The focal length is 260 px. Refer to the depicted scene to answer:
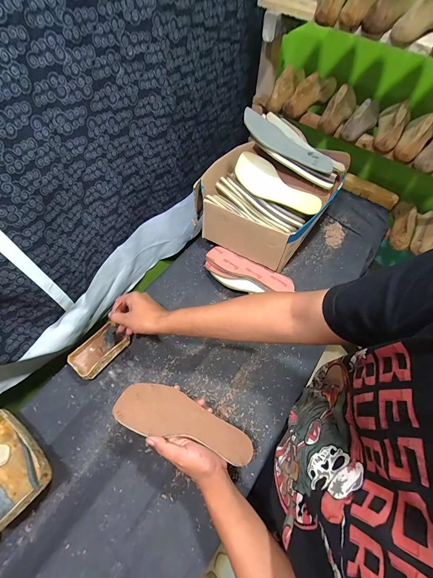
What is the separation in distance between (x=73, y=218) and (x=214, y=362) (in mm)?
475

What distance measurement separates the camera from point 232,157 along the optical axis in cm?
78.3

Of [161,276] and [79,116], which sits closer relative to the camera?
[79,116]

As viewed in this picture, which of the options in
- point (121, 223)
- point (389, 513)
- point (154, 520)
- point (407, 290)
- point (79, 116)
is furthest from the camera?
point (121, 223)

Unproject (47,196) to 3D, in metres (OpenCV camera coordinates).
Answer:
(-0.341, -0.187, 0.531)

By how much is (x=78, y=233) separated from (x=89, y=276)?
134mm

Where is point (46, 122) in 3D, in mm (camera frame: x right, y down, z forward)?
(-311, -305, 480)

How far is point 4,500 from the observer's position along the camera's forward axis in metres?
0.46

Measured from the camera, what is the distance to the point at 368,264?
85.9 cm

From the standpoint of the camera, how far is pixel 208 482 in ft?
1.30

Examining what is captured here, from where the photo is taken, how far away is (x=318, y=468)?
0.30 meters

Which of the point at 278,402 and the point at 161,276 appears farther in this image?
the point at 161,276

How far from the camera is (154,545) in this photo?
45.7 centimetres

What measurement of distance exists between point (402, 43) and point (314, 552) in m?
0.88

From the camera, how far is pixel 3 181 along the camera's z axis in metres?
0.45

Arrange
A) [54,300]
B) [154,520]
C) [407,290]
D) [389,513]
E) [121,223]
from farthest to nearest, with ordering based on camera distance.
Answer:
[121,223], [54,300], [154,520], [407,290], [389,513]

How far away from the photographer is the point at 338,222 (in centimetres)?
85.1

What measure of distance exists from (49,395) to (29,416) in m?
0.05

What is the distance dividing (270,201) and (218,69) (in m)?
0.42

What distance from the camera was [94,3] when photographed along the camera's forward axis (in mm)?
448

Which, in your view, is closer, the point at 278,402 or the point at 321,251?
the point at 278,402

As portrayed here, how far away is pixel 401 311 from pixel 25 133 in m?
0.62

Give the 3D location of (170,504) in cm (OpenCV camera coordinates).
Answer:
(-8.6, 39.9, 48.6)
